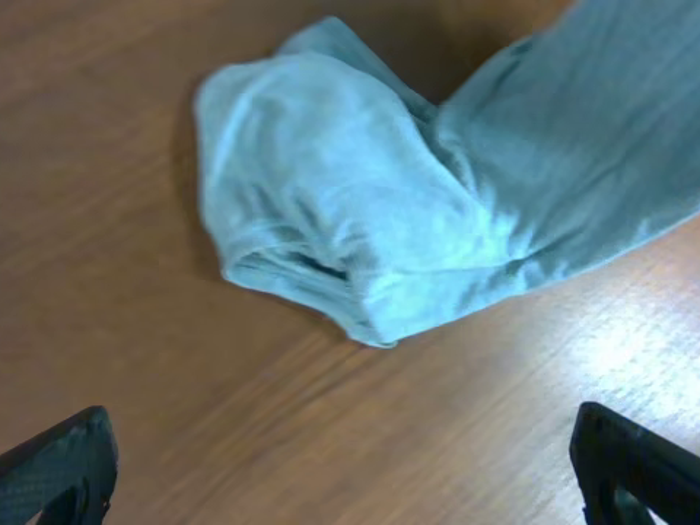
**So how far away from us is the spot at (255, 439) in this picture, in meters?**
0.270

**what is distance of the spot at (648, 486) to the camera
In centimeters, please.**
7.3

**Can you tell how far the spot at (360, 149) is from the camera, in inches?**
10.2

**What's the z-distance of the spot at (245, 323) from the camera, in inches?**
11.2

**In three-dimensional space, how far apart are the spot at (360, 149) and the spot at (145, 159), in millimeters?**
138

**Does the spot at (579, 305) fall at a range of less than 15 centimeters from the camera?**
no

